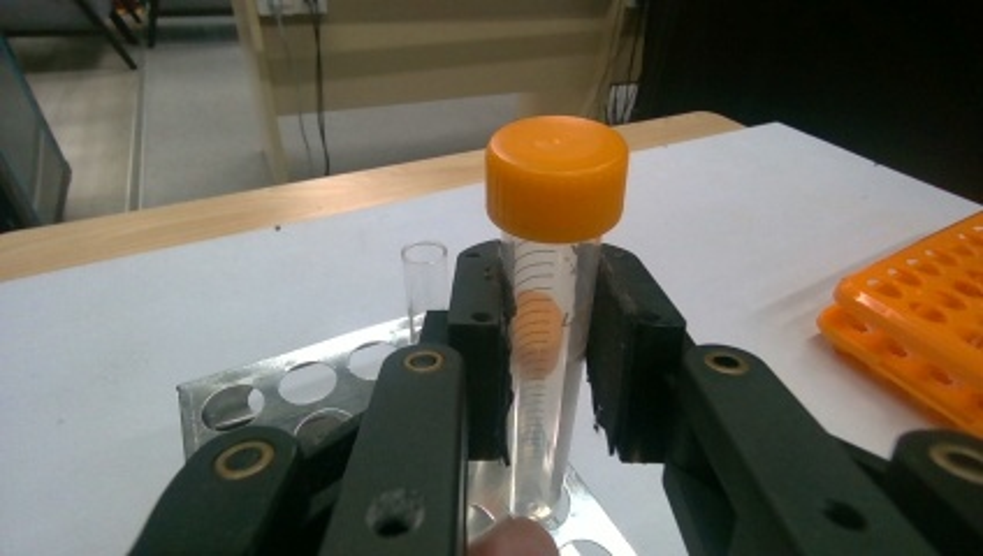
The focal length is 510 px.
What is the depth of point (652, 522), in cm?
21.3
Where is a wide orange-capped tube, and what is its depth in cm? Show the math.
Location: (555, 156)
Edges: (488, 179), (624, 179)
Span in the image = 624 - 488 = 136 px
Actual span ~ 2.1 cm
Depth = focal length * actual span / span in the image = 510 * 2.1 / 136 = 7.9 cm
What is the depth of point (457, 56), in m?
1.59
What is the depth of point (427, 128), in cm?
229.3
